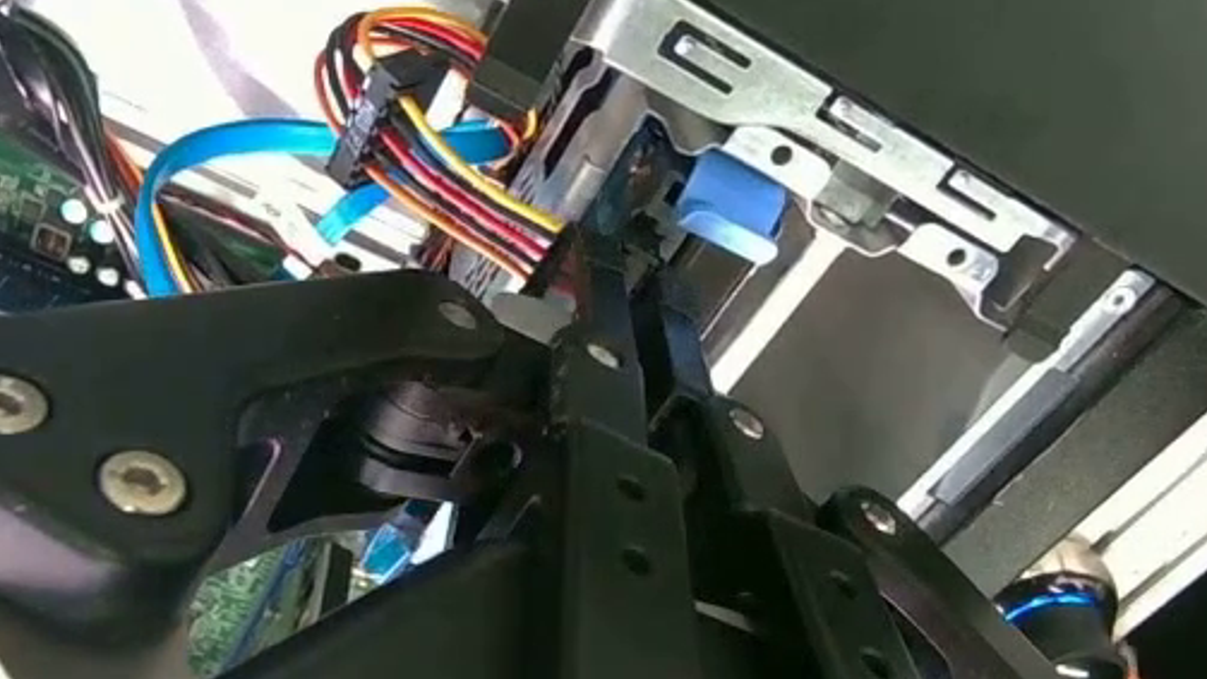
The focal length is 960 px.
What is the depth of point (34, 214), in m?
0.295
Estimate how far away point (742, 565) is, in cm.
10.3
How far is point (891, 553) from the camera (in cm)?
11.2
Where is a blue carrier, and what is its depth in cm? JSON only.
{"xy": [733, 202], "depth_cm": 14.6}
